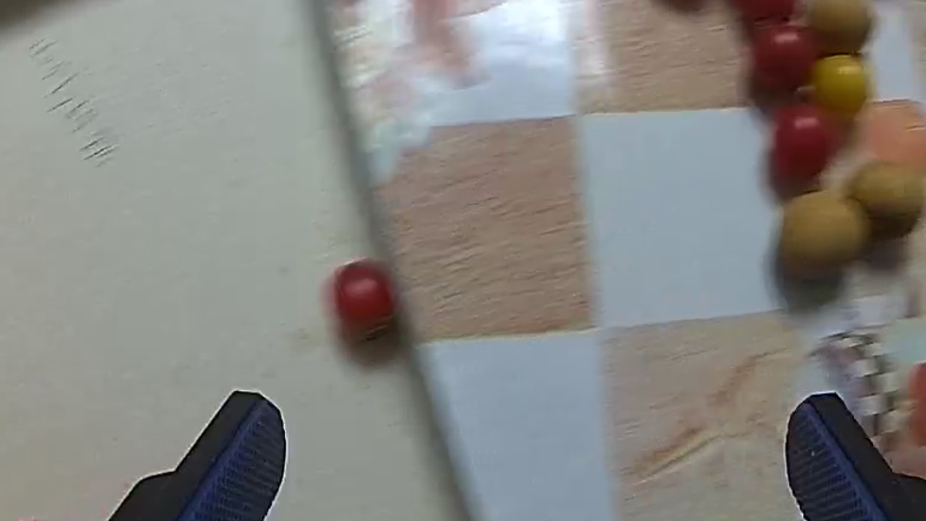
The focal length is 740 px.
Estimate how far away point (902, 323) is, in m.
0.214
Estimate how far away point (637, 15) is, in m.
0.242
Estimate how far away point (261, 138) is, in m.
0.218
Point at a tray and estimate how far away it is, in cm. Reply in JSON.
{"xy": [89, 201], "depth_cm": 20.7}
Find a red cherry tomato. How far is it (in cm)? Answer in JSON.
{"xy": [362, 289], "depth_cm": 19.5}
